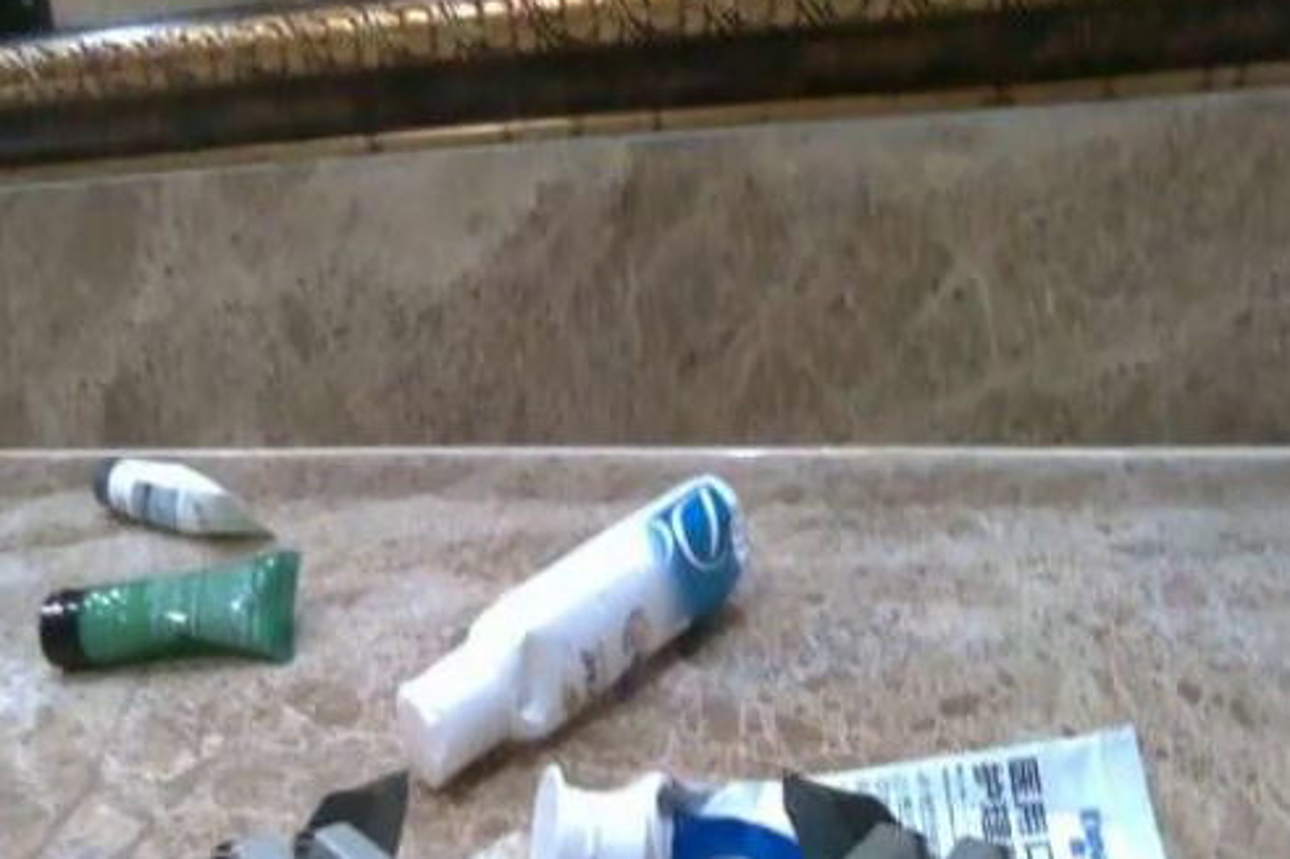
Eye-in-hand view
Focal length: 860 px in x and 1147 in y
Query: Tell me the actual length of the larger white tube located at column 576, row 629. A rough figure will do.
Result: 14 cm, roughly.
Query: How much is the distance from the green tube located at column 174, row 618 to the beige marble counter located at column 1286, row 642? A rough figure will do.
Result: approx 41 cm
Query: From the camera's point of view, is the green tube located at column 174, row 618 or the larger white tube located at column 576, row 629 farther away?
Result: It's the green tube.
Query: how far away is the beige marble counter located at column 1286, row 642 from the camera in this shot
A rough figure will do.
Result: 30 cm.
